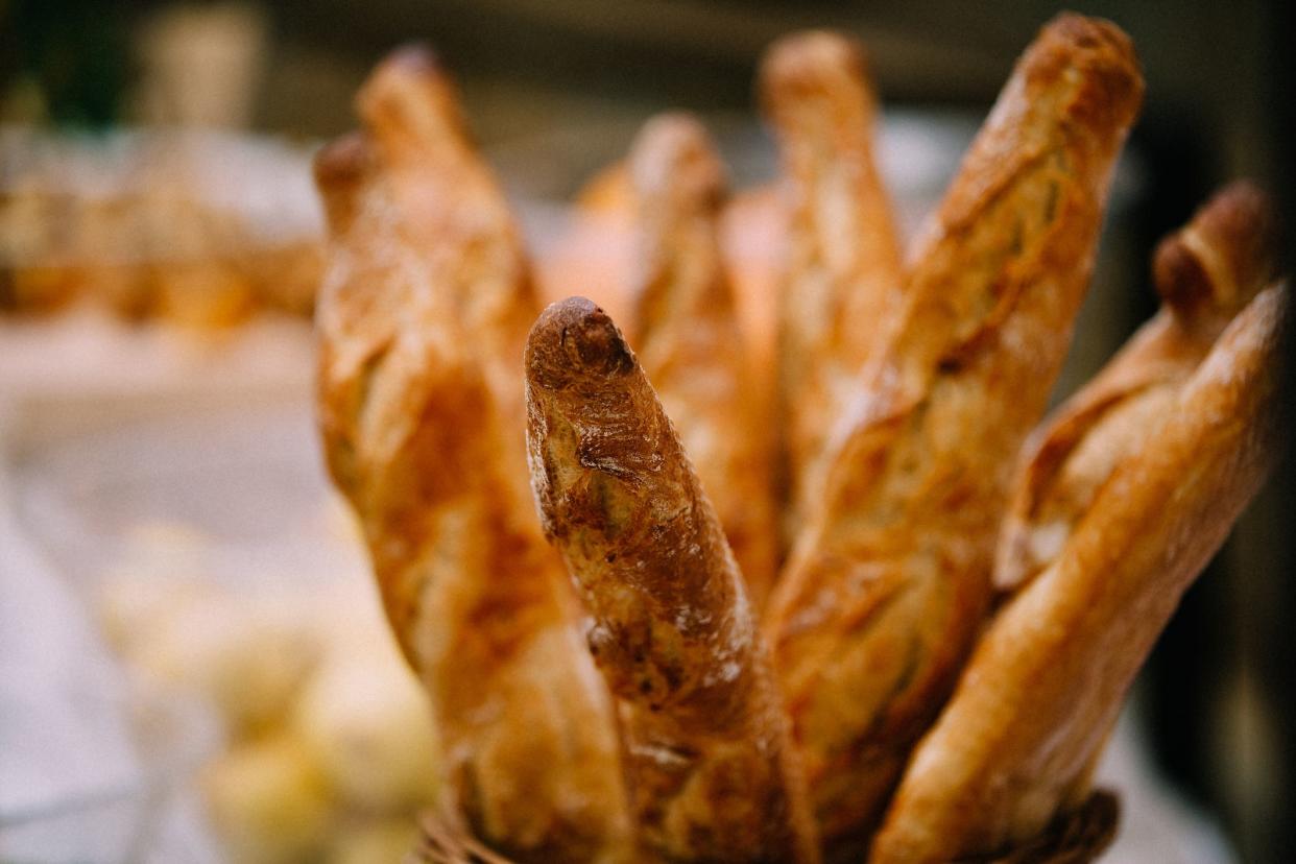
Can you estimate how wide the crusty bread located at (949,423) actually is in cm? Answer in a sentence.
The crusty bread located at (949,423) is approximately 5.1 centimetres in width.
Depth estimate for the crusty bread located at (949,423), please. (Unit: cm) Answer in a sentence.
From where the picture was taken, the crusty bread located at (949,423) is about 45.1 centimetres away.
